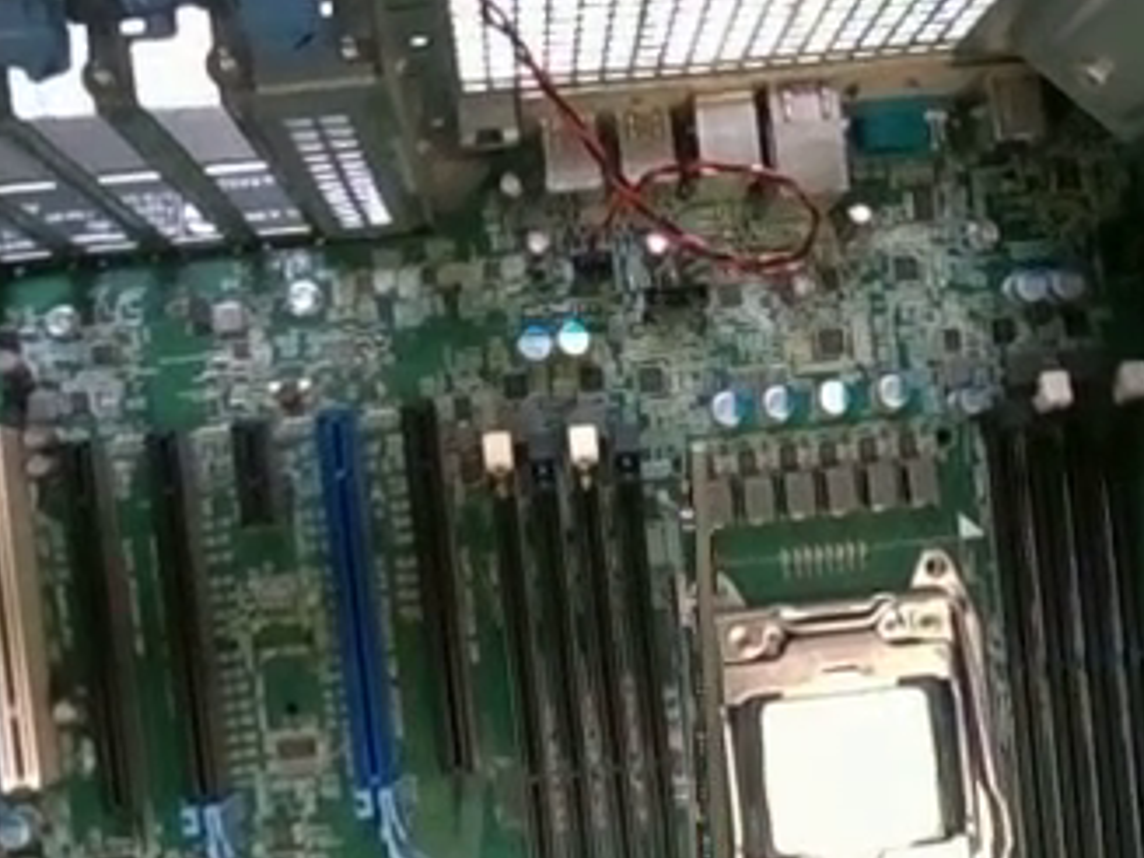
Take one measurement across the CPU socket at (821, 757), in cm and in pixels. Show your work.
Real size ≈ 6.6 cm
Opposite edges: (727, 764), (985, 745)
Size in pixels = sqrt((985 - 727)^2 + (764 - 745)^2) = 259 px
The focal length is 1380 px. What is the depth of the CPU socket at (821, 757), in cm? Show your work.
Distance = focal length * real size / size in pixels = 1380 * 6.6 / 259 = 35.2 cm
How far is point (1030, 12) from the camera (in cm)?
28.1
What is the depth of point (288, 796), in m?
0.339
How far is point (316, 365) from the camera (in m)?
0.338
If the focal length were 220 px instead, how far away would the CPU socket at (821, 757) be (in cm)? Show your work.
Distance = focal length * real size / size in pixels = 220 * 6.6 / 259 = 5.6 cm
